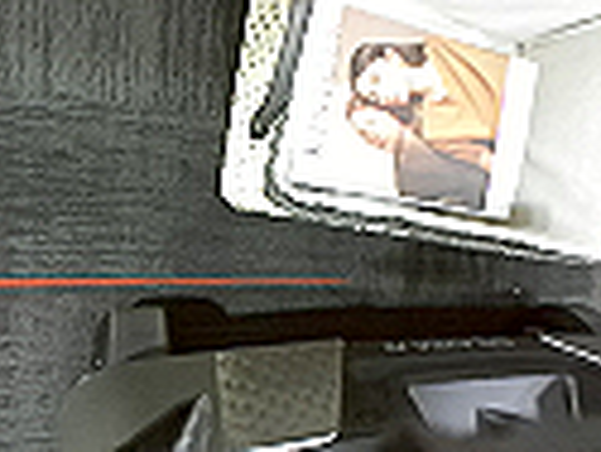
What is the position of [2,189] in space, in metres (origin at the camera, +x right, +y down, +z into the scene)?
(-0.292, -0.036, 0.396)

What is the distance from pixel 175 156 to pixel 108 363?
0.733 feet

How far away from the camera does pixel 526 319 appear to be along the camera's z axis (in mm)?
680

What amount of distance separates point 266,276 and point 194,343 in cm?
11.5

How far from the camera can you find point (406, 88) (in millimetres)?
445

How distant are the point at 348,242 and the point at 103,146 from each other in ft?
1.02

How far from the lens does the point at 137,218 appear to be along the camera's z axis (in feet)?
1.48

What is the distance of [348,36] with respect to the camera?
41.7 centimetres

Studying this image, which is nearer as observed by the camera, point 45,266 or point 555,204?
point 45,266

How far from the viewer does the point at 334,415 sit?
11.06 inches

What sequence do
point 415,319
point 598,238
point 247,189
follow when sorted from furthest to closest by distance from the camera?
point 415,319, point 598,238, point 247,189

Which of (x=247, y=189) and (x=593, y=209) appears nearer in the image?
(x=247, y=189)

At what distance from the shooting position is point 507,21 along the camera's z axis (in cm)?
53.7

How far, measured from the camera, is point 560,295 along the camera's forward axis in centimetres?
71.5

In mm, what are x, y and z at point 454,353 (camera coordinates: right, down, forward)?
(137, 115, 398)

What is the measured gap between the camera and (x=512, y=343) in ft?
1.46

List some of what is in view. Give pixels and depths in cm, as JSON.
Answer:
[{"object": "floor", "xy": [16, 180], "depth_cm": 40.1}, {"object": "basket", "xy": [439, 122], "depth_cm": 46.4}]

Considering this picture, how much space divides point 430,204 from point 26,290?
428 mm
